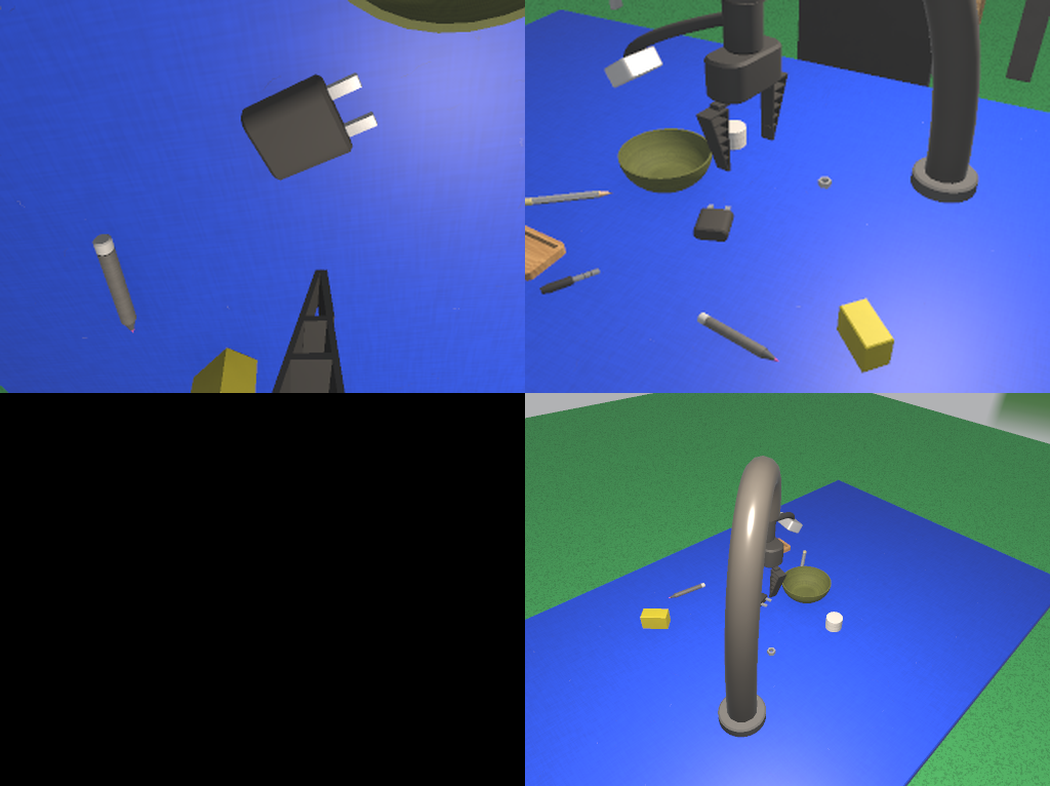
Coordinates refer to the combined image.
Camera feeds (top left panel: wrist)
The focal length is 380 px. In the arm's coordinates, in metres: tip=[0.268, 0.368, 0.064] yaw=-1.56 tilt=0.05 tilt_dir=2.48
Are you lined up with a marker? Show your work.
Marker: pixel (114, 279)
Going straight down, the gripper lands at: (388, 147)
Offset right in the image: about -0.169 m
Offset up in the image: about -0.097 m
Image right, in the arm's axes = (cos(yaw), sin(yaw)) = (cos(-1.56), sin(-1.56)) = (0.011, -1.000)
Image up, in the arm's axes = (-sin(yaw), cos(yaw)) = (1.000, 0.011)
Move = offset right * image right + offset up * image up = -0.169 * (0.011, -1.000) + (-0.097) * (1.000, 0.011) = (-0.099, 0.168) m
Target = tip + move = (0.268, 0.368) + (-0.099, 0.168) = (0.169, 0.536) m
Distance to move = sqrt((-0.099)^2 + 0.168^2) = 0.195 m
Lined up (within 0.02 m)? 0.195 >= 0.02, so no
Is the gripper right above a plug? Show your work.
Plug: pixel (303, 126)
Going straight down, the gripper lands at: (388, 147)
Offset right in the image: about -0.048 m
Offset up in the image: about 0.022 m
Image right, in the arm's axes = (cos(yaw), sin(yaw)) = (cos(-1.56), sin(-1.56)) = (0.011, -1.000)
Image up, in the arm's axes = (-sin(yaw), cos(yaw)) = (1.000, 0.011)
Move = offset right * image right + offset up * image up = -0.048 * (0.011, -1.000) + 0.022 * (1.000, 0.011) = (0.021, 0.048) m
Target = tip + move = (0.268, 0.368) + (0.021, 0.048) = (0.289, 0.416) m
Distance to move = sqrt(0.021^2 + 0.048^2) = 0.052 m
Lined up (within 0.02 m)? 0.052 >= 0.02, so no
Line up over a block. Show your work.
Block: pixel (221, 391)
Going straight down, the gripper lands at: (388, 147)
Offset right in the image: about -0.101 m
Offset up in the image: about -0.189 m
Image right, in the arm's axes = (cos(yaw), sin(yaw)) = (cos(-1.56), sin(-1.56)) = (0.011, -1.000)
Image up, in the arm's axes = (-sin(yaw), cos(yaw)) = (1.000, 0.011)
Move = offset right * image right + offset up * image up = -0.101 * (0.011, -1.000) + (-0.189) * (1.000, 0.011) = (-0.190, 0.099) m
Target = tip + move = (0.268, 0.368) + (-0.190, 0.099) = (0.078, 0.467) m
Distance to move = sqrt((-0.190)^2 + 0.099^2) = 0.214 m
Lined up already (within 0.02 m)? 0.214 >= 0.02, so no
